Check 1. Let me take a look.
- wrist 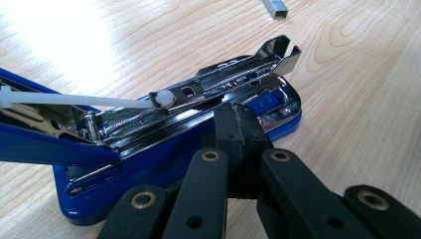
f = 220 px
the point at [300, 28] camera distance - 7.6 inches
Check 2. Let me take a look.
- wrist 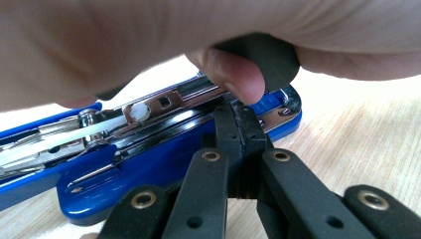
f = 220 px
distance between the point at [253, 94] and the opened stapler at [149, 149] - 1.9 inches
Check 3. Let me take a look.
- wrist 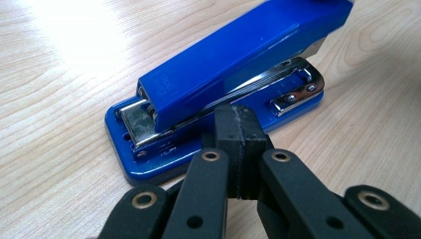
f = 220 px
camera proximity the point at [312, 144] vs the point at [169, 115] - the point at [169, 115]
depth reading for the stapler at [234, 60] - 3.6 inches
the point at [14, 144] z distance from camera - 4.4 inches
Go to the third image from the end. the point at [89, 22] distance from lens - 7.0 inches
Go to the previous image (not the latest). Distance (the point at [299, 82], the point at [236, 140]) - 4.1 inches
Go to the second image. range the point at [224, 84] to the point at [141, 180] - 2.0 inches
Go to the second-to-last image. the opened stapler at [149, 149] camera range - 3.5 inches
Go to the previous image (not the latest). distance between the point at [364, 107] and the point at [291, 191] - 5.0 inches
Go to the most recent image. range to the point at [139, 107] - 4.3 inches
